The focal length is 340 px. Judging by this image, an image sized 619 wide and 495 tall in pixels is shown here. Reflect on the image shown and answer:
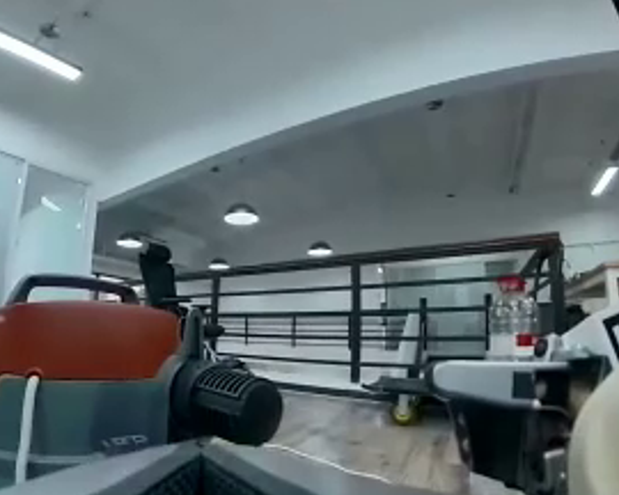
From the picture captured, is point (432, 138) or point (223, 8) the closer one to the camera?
point (223, 8)

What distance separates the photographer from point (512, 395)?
0.935 feet

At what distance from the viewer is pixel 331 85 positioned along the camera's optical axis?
3087 millimetres

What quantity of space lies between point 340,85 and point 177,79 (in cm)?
235.6

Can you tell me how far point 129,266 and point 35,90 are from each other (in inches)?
202.96

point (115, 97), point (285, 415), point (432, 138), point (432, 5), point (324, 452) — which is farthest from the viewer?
point (432, 138)

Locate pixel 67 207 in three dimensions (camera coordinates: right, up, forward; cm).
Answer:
(-328.4, 61.8, 398.6)

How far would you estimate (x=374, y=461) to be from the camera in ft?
3.939

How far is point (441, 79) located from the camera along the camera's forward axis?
2.672 metres

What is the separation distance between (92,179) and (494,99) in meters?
6.052

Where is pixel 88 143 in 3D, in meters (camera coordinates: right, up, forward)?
(-3.134, 1.618, 4.267)

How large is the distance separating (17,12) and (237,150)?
10.331ft

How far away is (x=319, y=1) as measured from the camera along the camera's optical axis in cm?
332.9

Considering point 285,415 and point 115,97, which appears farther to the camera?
point 115,97

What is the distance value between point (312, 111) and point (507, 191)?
6.306 m

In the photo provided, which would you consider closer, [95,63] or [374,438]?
[374,438]

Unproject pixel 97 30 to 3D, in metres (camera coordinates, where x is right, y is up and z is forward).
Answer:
(-2.399, 2.766, 3.337)

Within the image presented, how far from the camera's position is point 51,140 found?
3.723 m

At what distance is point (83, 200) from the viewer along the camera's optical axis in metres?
4.222

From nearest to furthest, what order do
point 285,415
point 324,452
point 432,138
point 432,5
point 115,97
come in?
point 324,452 → point 285,415 → point 432,5 → point 115,97 → point 432,138

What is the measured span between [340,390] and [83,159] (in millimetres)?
4510

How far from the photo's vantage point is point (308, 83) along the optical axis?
3196 millimetres

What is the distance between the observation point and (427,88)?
8.922 ft
